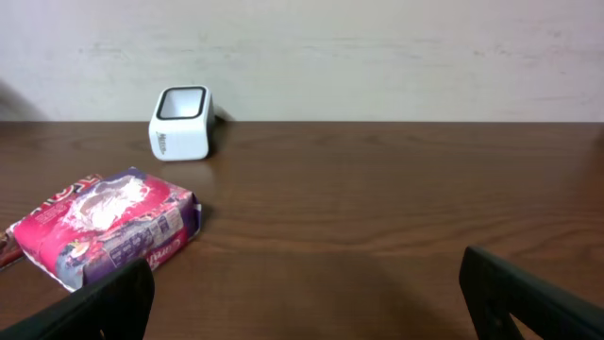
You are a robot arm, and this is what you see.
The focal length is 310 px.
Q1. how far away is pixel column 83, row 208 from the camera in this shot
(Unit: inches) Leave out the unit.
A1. 11.5

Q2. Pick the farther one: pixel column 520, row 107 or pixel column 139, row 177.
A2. pixel column 520, row 107

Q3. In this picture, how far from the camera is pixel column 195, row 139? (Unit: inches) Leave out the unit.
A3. 18.3

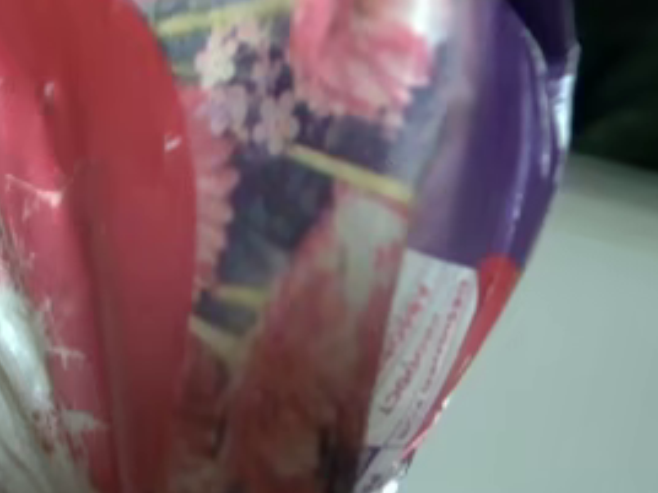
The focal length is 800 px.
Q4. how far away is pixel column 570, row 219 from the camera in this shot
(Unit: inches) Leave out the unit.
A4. 18.5

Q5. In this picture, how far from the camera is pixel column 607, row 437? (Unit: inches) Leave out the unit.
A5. 20.5

